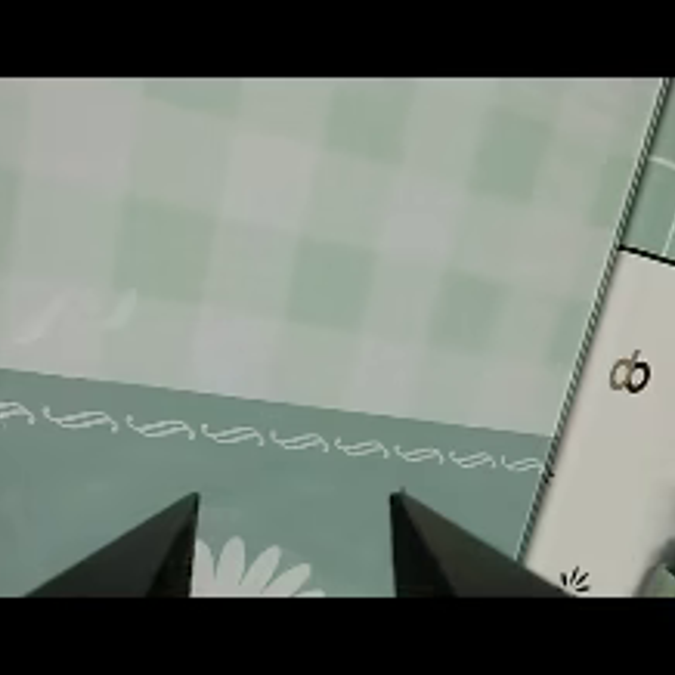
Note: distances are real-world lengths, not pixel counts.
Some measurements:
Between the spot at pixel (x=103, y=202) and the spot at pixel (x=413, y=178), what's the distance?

About 15.5 cm

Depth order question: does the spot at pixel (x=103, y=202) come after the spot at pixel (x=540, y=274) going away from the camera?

No

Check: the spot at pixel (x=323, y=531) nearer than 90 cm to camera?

Yes

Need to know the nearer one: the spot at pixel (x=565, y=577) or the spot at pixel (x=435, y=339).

The spot at pixel (x=435, y=339)

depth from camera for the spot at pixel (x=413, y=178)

About 36.8 cm

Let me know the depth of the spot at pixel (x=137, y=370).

About 32.5 cm

